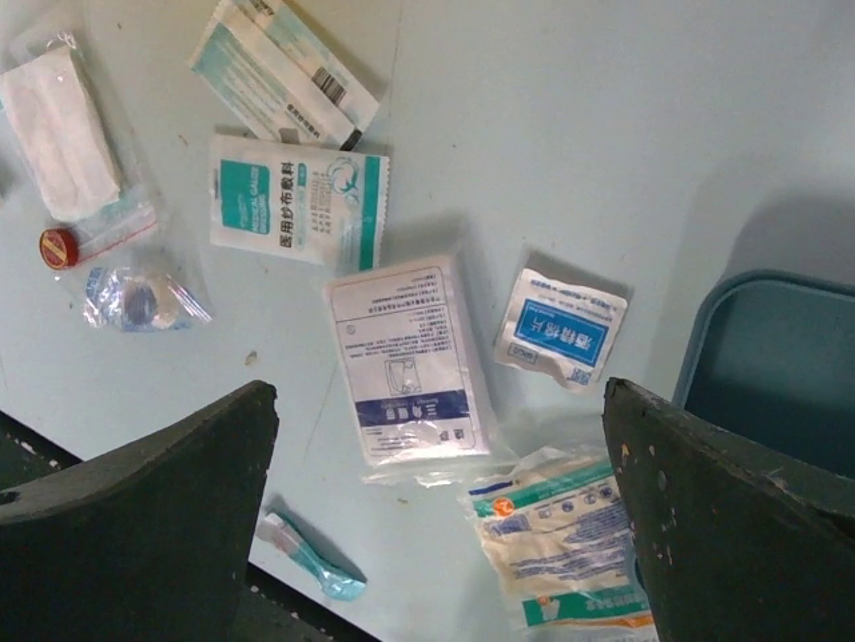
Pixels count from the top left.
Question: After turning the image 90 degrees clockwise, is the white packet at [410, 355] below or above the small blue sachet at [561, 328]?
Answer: above

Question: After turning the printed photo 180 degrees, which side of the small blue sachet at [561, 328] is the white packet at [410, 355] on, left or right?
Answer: right

